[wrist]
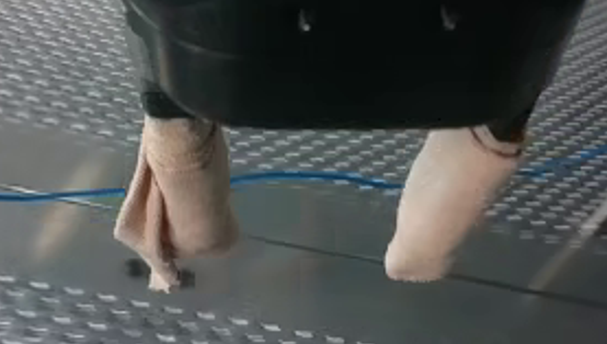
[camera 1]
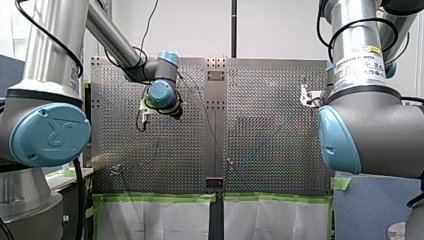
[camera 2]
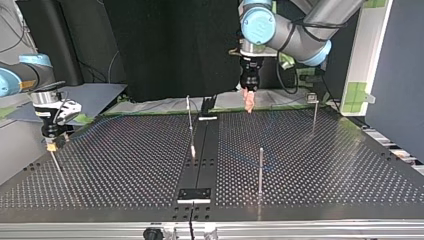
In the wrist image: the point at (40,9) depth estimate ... 57.4 centimetres
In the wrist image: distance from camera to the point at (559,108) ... 65.0 centimetres
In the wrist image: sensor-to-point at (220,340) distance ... 38.7 centimetres
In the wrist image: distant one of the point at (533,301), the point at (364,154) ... the point at (364,154)
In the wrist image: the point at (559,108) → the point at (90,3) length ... 44.8 centimetres
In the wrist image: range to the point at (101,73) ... 53.4 centimetres
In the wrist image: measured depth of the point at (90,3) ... 59.8 centimetres
